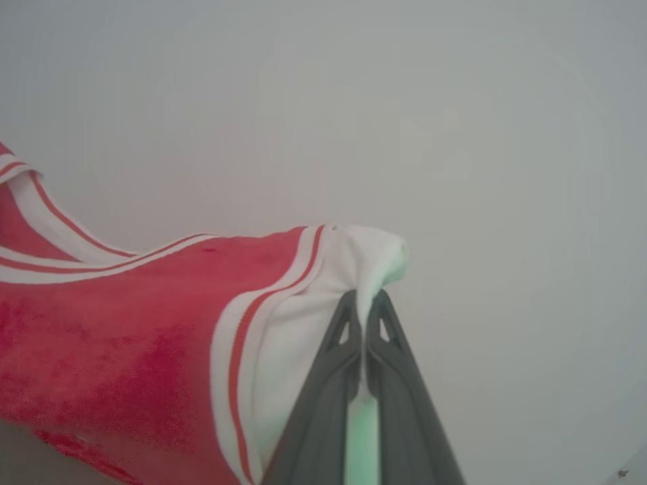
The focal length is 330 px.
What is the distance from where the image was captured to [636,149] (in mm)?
265

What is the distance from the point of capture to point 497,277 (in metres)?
0.274

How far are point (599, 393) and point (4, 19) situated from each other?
2.114 feet

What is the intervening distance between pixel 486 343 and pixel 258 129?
0.288 metres

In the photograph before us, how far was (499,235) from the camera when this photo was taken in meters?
0.273

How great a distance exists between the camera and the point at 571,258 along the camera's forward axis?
267 mm

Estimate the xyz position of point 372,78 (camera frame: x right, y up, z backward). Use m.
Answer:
(0.045, 0.151, -0.302)

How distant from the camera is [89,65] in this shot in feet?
1.036

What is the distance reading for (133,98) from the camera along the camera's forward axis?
0.323m

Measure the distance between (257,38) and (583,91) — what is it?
298 mm

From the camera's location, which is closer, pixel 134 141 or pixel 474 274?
pixel 474 274

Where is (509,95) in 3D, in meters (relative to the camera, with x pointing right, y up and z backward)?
(0.166, 0.131, -0.279)

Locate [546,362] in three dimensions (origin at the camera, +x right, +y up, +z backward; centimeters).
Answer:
(20.3, -11.0, -28.3)

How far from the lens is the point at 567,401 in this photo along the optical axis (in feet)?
0.951

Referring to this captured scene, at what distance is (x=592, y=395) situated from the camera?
283 millimetres

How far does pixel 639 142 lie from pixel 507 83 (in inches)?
5.16

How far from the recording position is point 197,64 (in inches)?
12.32

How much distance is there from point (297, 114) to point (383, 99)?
0.080 metres

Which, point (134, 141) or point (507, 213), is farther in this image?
point (134, 141)

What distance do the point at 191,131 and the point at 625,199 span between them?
1.334 feet
